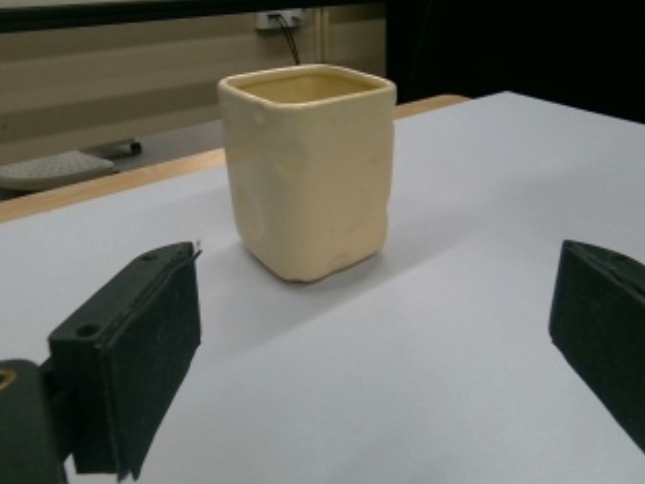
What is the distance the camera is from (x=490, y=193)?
373mm

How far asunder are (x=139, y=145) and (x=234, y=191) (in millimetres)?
2072

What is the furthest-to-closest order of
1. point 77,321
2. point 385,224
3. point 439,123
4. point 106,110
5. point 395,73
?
1. point 395,73
2. point 106,110
3. point 439,123
4. point 385,224
5. point 77,321

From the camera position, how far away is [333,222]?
25.2 cm

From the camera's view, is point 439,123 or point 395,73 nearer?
point 439,123

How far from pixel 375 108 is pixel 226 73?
4.372 ft

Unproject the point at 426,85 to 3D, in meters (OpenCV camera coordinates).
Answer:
(0.340, -0.508, 1.452)

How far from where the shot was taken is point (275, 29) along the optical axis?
145.0 centimetres

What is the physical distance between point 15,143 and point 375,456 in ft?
4.526

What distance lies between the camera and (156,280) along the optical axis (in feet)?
0.266

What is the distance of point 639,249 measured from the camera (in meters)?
0.299

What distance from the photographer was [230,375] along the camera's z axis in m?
0.214

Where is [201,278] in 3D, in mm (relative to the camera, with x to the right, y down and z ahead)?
(-75, 23, 281)

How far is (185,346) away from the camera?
0.298 ft

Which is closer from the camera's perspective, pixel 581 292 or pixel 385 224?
pixel 581 292

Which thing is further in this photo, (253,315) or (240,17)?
(240,17)

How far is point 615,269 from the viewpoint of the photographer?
80mm

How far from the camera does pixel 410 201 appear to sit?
364 mm

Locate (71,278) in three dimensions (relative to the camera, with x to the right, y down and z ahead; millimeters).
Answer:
(-158, 23, 283)

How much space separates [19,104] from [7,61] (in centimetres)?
10.7

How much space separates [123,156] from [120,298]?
85.38 inches

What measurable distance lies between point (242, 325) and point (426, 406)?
0.341 feet

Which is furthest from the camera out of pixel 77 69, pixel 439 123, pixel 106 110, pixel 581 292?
pixel 106 110
